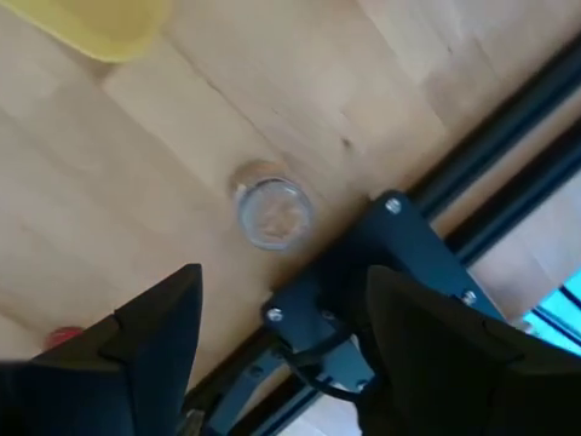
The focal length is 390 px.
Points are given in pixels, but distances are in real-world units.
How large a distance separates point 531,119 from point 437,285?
0.127 metres

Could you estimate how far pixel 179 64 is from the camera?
0.218 meters

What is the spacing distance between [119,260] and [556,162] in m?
0.311

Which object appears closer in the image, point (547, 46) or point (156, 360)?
point (156, 360)

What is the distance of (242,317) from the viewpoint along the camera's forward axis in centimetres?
29.1

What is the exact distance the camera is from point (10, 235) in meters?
0.225

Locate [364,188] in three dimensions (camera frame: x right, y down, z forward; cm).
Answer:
(5.1, -2.1, 27.9)

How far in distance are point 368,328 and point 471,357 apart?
16.2 centimetres

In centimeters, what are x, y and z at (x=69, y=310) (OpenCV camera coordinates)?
(-14.9, 6.3, 25.2)

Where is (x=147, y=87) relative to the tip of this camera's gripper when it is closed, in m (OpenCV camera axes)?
(-0.082, -0.092, 0.108)

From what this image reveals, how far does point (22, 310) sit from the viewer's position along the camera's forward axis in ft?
0.800

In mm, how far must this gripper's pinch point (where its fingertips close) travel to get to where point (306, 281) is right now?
158

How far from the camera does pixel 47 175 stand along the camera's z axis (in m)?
0.219

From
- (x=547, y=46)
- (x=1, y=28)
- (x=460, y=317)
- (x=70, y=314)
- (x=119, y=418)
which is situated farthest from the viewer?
(x=547, y=46)

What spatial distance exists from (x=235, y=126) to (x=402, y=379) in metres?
0.186

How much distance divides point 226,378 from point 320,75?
217 mm

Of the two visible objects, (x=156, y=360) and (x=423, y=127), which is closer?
(x=156, y=360)

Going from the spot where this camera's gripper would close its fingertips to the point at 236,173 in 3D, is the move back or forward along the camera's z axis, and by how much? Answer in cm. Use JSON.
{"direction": "forward", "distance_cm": 14.1}

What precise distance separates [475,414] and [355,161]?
0.215m

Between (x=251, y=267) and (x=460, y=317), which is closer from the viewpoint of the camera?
(x=460, y=317)

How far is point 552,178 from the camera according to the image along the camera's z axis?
297 mm

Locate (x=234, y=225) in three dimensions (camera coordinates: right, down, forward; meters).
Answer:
(-0.038, 0.005, 0.263)

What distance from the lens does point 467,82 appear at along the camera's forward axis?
0.890ft

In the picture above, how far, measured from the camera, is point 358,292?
0.782 feet

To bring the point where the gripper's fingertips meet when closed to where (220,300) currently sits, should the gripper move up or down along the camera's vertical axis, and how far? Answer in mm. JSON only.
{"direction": "down", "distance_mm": 42}

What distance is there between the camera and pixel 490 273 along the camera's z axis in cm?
33.7

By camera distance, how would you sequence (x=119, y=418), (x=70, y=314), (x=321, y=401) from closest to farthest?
(x=119, y=418) → (x=70, y=314) → (x=321, y=401)
